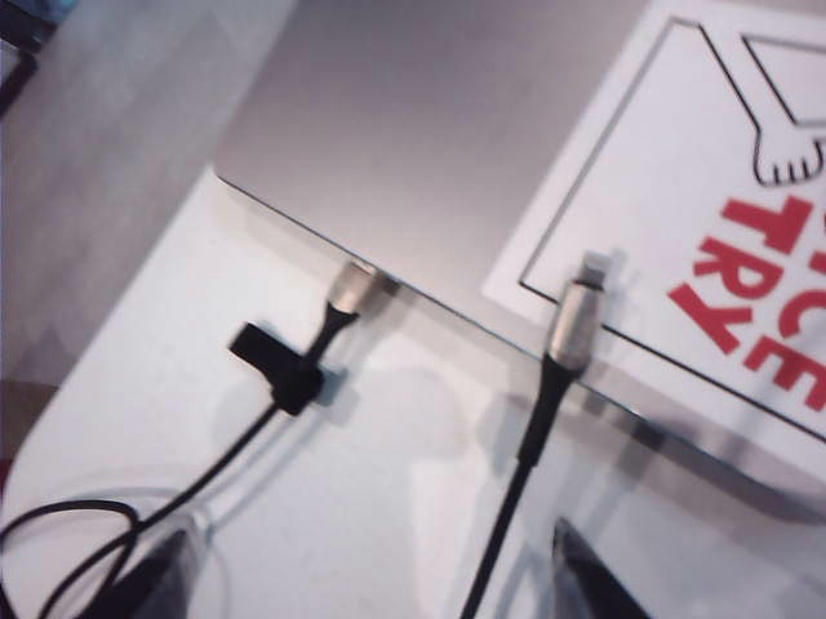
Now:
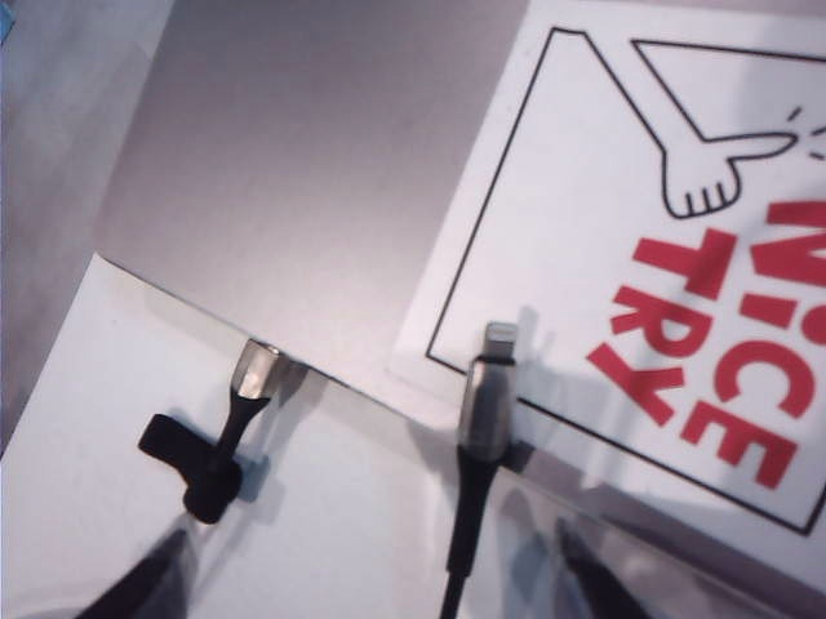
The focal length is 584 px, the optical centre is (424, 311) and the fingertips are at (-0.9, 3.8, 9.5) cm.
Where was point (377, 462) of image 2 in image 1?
[450, 381]
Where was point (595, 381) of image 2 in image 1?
[672, 314]
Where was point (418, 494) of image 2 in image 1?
[485, 411]
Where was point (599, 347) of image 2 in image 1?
[680, 286]
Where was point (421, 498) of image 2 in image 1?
[487, 414]
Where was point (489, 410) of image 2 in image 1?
[577, 326]
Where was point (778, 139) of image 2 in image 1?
out of view
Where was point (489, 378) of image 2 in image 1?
[581, 298]
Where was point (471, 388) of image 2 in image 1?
[564, 305]
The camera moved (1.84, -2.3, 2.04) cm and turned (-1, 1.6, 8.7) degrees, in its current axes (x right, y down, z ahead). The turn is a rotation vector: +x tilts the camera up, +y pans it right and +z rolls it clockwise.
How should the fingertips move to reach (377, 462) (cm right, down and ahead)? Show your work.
Match in image 1: (450, 381)
Lens distortion: small
Corrected for the turn = (450, 381) rotated by (1, -1.6, -8.7) degrees = (443, 367)
Parallax in y = 367 - 462 = -95 px
Pixels from centre = 367 - 311 = 56 px
Depth = (focal length × move down - pixels from centre × move ahead) / parallax = (584 × (-2.3) - 56 × 2.04) / (-95) = (-1343.2 - 114.24) / (-95) = -1457.44 / (-95) = 15.3 cm
Right of the camera = (x - centre x) × depth / focal length = (377 - 424) × 15.3 / 584 = -1.2 cm
Down from the camera = (y - centre y) × depth / focal length = (462 - 311) × 15.3 / 584 = 4.0 cm
Offset = (right, down, depth) - fingertips = (-1.2, 4.0, 15.3) - (-0.9, 3.8, 9.5) = (-0.3, 0.2, 5.8) cm
Between the fingers? no
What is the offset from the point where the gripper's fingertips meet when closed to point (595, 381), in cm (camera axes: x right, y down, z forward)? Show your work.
Match in image 1: (672, 314)
Lens distortion: small
Corrected for the turn = (672, 314) rotated by (1, -1.6, -8.7) degrees = (650, 268)
Parallax in y = 268 - 381 = -113 px
Pixels from centre = 268 - 311 = -43 px
Depth = (focal length × move down - pixels from centre × move ahead) / parallax = (584 × (-2.3) - (-43) × 2.04) / (-113) = (-1343.2 - (-87.72)) / (-113) = -1255.48 / (-113) = 11.1 cm
Right of the camera = (x - centre x) × depth / focal length = (595 - 424) × 11.1 / 584 = 3.3 cm
Down from the camera = (y - centre y) × depth / focal length = (381 - 311) × 11.1 / 584 = 1.3 cm
Offset = (right, down, depth) - fingertips = (3.3, 1.3, 11.1) - (-0.9, 3.8, 9.5) = (4.2, -2.5, 1.6) cm
Between the fingers? no
